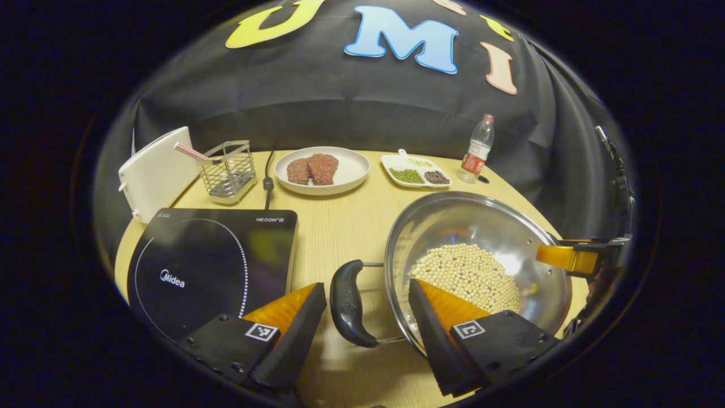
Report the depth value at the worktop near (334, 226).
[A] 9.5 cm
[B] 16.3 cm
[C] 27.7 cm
[C] 27.7 cm

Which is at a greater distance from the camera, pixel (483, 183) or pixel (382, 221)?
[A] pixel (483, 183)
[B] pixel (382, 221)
[A] pixel (483, 183)

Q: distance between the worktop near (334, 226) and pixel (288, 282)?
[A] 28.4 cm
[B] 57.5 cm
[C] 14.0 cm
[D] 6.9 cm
[C] 14.0 cm

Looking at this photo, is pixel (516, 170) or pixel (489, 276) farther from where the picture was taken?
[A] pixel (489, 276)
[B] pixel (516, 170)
[B] pixel (516, 170)

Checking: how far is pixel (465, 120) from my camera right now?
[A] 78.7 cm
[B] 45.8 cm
[B] 45.8 cm

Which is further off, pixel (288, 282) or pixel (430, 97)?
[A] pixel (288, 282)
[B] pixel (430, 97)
[B] pixel (430, 97)

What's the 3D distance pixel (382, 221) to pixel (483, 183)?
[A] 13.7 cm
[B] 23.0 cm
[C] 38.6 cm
[C] 38.6 cm

